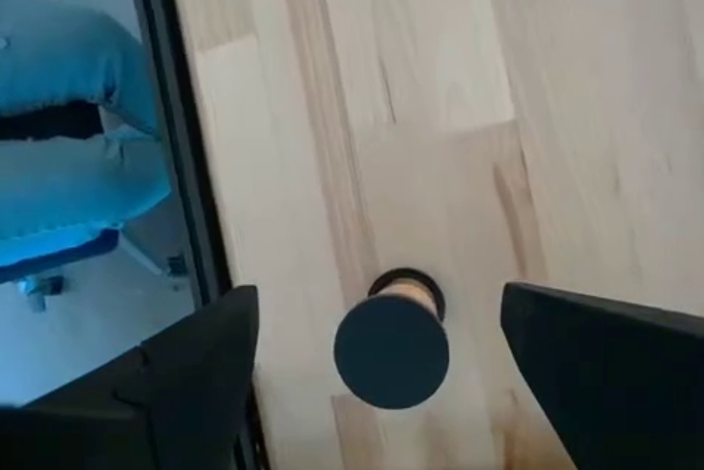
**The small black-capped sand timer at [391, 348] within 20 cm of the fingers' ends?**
yes

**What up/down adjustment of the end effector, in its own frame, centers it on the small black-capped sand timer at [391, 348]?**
down by 5.6 cm

